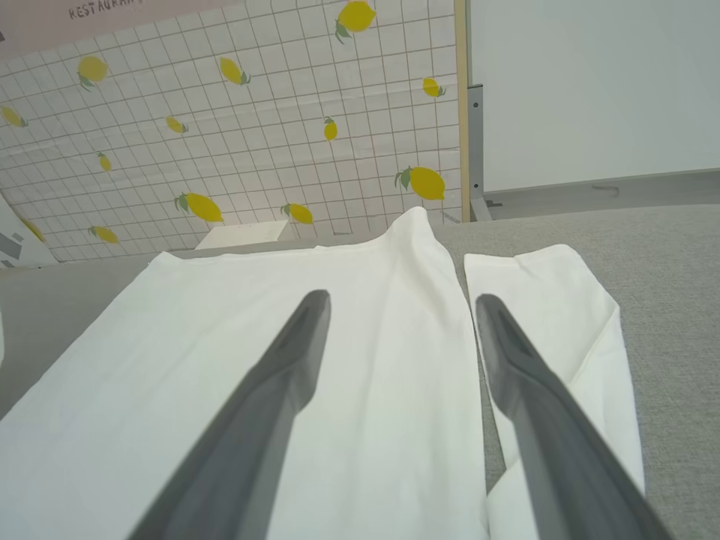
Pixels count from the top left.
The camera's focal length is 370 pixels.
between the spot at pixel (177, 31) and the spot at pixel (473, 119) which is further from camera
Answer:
spot at pixel (473, 119)
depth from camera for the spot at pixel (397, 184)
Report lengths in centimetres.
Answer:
90.4
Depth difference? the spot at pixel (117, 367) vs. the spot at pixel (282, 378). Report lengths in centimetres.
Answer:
23.7
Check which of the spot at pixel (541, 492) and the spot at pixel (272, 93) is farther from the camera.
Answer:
spot at pixel (272, 93)
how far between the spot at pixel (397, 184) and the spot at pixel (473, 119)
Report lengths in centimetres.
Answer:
26.4
